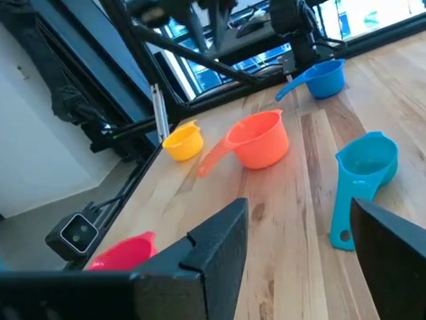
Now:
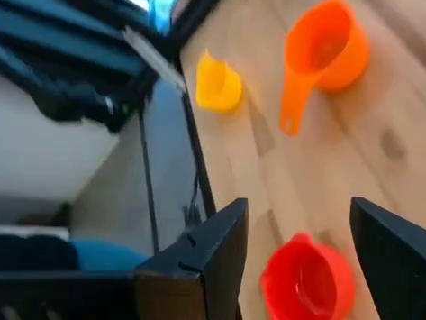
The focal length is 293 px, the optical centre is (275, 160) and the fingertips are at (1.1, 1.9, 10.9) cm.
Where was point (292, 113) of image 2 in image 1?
[209, 160]
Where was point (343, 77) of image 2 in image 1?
[258, 160]
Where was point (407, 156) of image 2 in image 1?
[262, 221]
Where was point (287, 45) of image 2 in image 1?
[236, 126]
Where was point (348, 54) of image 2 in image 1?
[264, 141]
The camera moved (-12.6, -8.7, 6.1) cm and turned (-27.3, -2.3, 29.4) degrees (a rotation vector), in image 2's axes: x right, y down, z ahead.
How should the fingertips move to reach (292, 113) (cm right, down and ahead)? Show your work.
Same point in image 1: (209, 160)
Lens distortion: small
Without the rotation = (209, 160) rotated by (27.3, 2.3, -29.4) degrees = (187, 51)
Disparity in x = 187 − 292 = -105 px
Pixels from centre = 187 − 275 = -88 px
Depth = (focal length × move right − pixels from centre × move ahead) ÷ disparity = (293 × (-12.6) − (-88) × 6.1) ÷ (-105) = (-3691.8 − (-536.8)) ÷ (-105) = -3155 ÷ (-105) = 30.0 cm
Right of the camera = (x − centre x) × depth ÷ focal length = (292 − 275) × 30.0 ÷ 293 = 1.7 cm
Down from the camera = (y − centre y) × depth ÷ focal length = (113 − 160) × 30.0 ÷ 293 = -4.8 cm
From the fingertips = (right, down, depth) − fingertips = (1.7, -4.8, 30.0) − (1.1, 1.9, 10.9) = (0.6, -6.7, 19.1) cm
Between the fingers? no
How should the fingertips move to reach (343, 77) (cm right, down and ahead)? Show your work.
Same point in image 1: (258, 160)
Lens distortion: small
Without the rotation = (258, 160) rotated by (27.3, 2.3, -29.4) degrees = (232, 23)
Disparity in x = 232 − 343 = -111 px
Pixels from centre = 232 − 275 = -43 px
Depth = (focal length × move right − pixels from centre × move ahead) ÷ disparity = (293 × (-12.6) − (-43) × 6.1) ÷ (-111) = (-3691.8 − (-262.3)) ÷ (-111) = -3429.5 ÷ (-111) = 30.9 cm
Right of the camera = (x − centre x) × depth ÷ focal length = (343 − 275) × 30.9 ÷ 293 = 7.2 cm
Down from the camera = (y − centre y) × depth ÷ focal length = (77 − 160) × 30.9 ÷ 293 = -8.8 cm
From the fingertips = (right, down, depth) − fingertips = (7.2, -8.8, 30.9) − (1.1, 1.9, 10.9) = (6.1, -10.7, 20.0) cm
Between the fingers? no
